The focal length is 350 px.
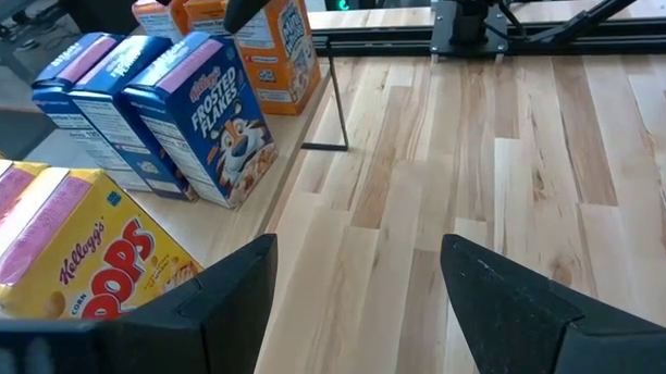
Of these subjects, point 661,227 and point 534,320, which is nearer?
point 534,320

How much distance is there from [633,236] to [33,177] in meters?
0.523

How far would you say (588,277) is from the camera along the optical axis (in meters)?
0.359

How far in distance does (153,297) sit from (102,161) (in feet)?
0.520

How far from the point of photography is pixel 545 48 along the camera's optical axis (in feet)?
1.920

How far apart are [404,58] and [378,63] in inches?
1.93

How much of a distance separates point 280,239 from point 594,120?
1.516ft

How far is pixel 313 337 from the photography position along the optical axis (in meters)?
0.370

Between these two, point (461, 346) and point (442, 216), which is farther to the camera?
point (442, 216)

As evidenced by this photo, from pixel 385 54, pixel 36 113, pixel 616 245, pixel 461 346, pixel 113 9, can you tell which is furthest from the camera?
pixel 113 9

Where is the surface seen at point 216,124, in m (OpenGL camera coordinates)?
(-0.085, 0.045, -0.256)

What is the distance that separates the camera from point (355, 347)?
1.170 feet

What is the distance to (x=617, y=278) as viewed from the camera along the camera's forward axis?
0.354m

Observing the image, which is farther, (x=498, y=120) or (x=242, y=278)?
(x=498, y=120)

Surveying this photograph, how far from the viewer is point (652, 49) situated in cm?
54.7

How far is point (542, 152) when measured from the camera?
468 millimetres

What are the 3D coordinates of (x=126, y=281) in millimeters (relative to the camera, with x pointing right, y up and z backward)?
(-115, -53, -195)

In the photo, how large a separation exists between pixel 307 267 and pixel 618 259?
13.21 inches

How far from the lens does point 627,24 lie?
1.889ft

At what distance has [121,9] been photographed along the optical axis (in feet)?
9.559

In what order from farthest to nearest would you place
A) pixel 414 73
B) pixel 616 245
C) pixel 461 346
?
pixel 414 73
pixel 616 245
pixel 461 346

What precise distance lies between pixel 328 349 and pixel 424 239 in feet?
0.543

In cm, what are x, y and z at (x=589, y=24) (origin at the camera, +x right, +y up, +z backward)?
(39.8, 25.3, -54.5)
